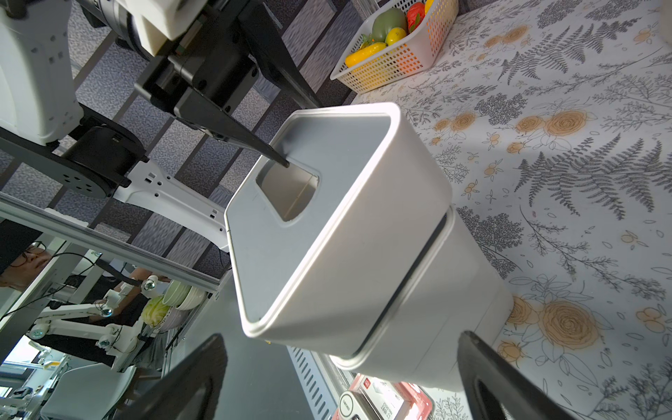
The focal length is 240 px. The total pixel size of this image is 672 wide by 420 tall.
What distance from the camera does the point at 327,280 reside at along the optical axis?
10.4cm

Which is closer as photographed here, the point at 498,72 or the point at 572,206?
the point at 572,206

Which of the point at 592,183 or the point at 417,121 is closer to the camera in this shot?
the point at 592,183

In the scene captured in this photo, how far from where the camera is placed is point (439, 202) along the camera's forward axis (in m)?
0.123

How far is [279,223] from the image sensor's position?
0.446 ft

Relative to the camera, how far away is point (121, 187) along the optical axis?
34.9cm

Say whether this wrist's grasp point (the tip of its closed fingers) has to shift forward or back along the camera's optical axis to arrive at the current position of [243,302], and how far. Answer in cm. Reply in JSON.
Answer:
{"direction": "forward", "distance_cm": 2.5}

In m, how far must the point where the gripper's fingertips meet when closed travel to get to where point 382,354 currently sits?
0.067

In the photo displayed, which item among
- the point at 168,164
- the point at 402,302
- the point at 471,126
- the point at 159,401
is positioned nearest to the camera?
the point at 159,401

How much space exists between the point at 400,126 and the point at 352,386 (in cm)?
33.1

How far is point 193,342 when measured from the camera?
707mm

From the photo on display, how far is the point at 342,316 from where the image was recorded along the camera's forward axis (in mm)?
117

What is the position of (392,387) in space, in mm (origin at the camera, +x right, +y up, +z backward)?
(61, -188, -270)

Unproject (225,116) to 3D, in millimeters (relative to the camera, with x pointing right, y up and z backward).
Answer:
(-82, 65, -170)

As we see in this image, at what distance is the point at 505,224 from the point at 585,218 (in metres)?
0.070

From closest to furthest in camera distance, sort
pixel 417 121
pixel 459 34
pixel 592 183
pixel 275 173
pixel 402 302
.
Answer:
pixel 402 302, pixel 275 173, pixel 592 183, pixel 417 121, pixel 459 34

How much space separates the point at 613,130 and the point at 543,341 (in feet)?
0.775

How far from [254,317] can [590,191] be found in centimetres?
34.9

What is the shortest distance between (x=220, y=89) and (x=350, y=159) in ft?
0.468

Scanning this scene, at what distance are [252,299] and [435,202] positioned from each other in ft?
0.338

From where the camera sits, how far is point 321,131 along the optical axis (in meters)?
0.160

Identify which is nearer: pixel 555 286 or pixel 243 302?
pixel 243 302

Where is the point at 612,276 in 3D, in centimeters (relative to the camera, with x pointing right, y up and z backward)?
(25.0, -5.5, -21.4)

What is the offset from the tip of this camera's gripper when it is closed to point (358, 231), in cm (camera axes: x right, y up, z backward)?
(0.8, 4.2, -0.9)

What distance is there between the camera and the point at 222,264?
0.848 metres

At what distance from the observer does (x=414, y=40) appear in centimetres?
53.3

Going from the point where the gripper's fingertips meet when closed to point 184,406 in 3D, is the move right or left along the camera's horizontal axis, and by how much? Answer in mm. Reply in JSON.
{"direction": "left", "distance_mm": 50}
